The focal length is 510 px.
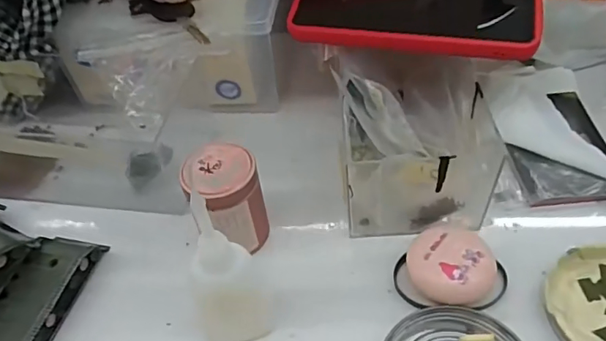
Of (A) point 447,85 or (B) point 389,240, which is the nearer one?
(B) point 389,240

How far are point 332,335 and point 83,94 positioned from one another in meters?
0.289

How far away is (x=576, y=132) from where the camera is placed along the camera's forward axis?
14.49 inches

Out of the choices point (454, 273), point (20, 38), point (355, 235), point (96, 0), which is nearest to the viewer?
point (454, 273)

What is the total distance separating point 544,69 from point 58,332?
16.00 inches

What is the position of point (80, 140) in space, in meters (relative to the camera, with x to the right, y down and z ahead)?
(-0.179, -0.024, 0.411)

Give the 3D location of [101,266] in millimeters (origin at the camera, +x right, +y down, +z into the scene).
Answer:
(-132, 63, 334)

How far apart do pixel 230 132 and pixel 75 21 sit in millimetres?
145

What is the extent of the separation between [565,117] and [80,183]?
0.374 m

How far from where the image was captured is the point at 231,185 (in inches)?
11.40

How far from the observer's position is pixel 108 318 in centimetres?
31.2

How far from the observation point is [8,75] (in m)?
0.405

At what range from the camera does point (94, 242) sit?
343 millimetres

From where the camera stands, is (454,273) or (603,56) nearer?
(454,273)

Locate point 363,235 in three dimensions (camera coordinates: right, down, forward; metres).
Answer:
(0.039, 0.042, 0.330)

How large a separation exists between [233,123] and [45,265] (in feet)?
0.552

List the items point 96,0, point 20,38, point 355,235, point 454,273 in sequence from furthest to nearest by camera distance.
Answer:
1. point 96,0
2. point 20,38
3. point 355,235
4. point 454,273

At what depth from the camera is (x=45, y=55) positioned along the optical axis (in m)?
0.390

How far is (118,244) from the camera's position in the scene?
13.47 inches

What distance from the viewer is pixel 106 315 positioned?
314mm

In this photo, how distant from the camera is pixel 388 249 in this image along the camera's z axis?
32.6 centimetres

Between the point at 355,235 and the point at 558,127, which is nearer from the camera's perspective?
the point at 355,235

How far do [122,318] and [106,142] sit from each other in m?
0.165
